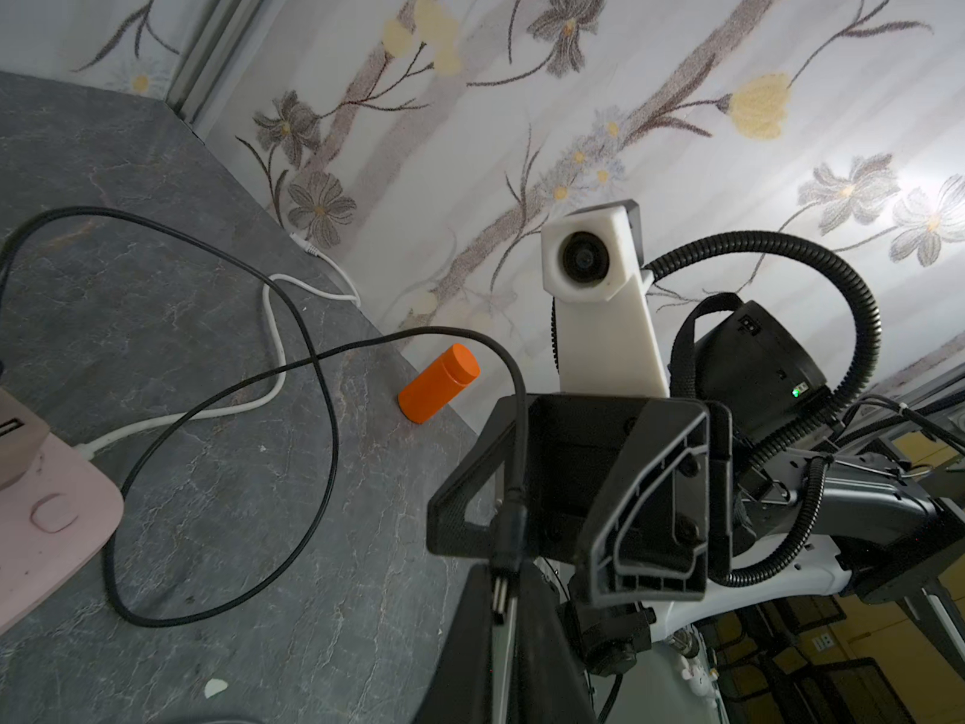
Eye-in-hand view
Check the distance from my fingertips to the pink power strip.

About 10.5 in

